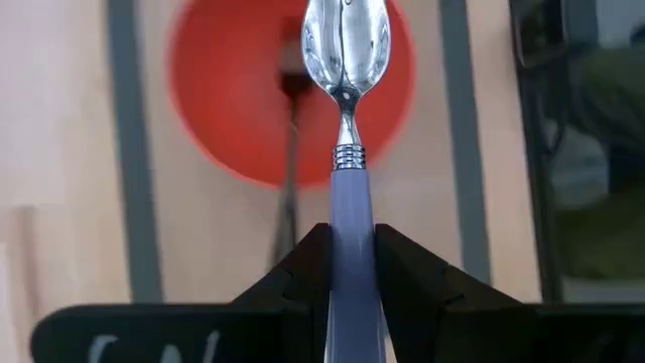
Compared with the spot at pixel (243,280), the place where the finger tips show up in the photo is higher.
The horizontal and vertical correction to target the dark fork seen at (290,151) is 33 millimeters to the left and 3 millimeters up.
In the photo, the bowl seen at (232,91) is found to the left of the gripper.
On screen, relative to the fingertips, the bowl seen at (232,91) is higher.
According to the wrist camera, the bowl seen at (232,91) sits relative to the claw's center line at 38 millimeters up.
